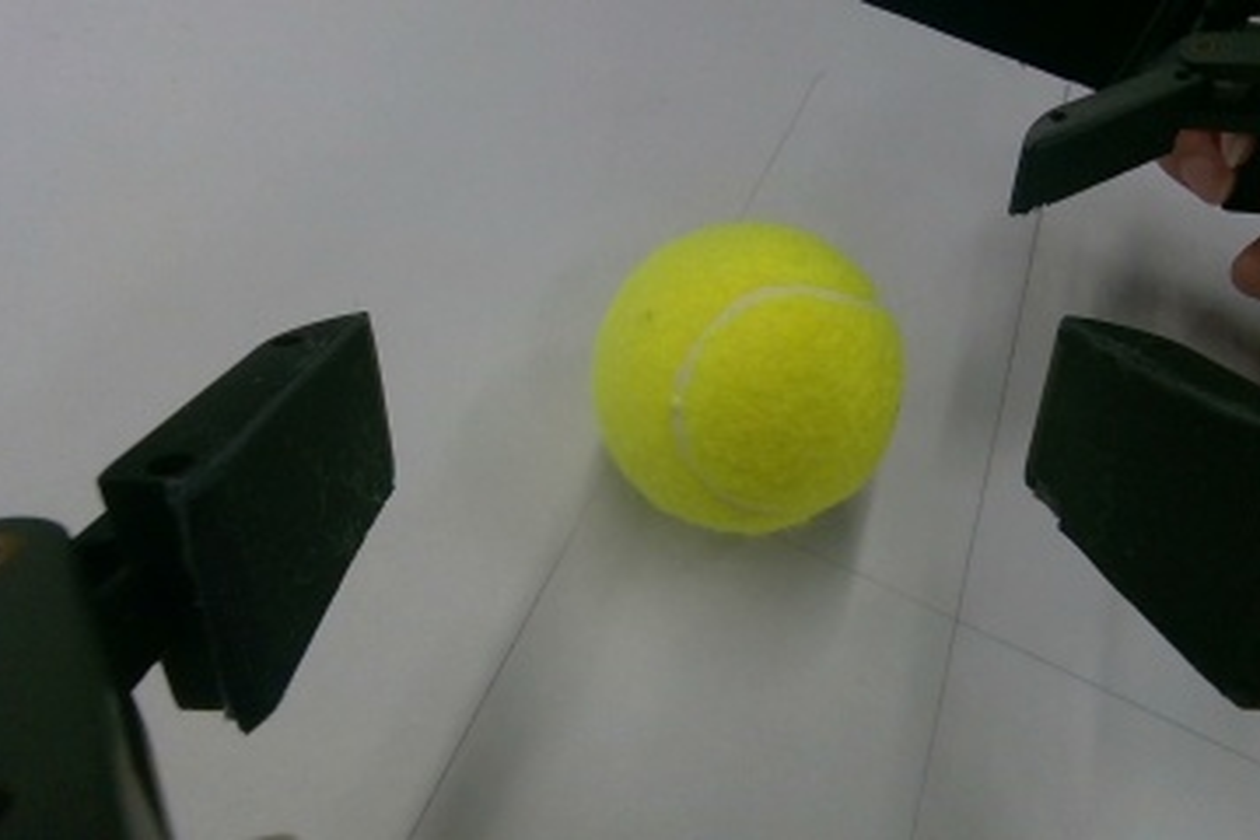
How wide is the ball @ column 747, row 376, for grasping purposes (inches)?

Best guess: 2.4 in.

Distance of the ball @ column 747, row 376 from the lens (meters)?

It's 0.137 m away.

